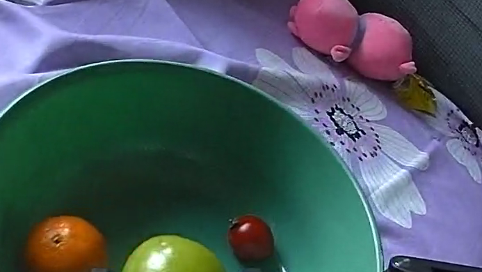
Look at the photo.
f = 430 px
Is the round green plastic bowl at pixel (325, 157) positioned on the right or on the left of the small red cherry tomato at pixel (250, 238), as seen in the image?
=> right
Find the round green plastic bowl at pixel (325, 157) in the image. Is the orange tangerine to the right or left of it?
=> left
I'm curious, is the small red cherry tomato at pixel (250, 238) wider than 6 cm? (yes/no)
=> no
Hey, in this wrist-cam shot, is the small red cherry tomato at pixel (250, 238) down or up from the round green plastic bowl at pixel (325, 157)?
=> down
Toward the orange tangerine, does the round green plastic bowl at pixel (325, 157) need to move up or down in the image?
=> down
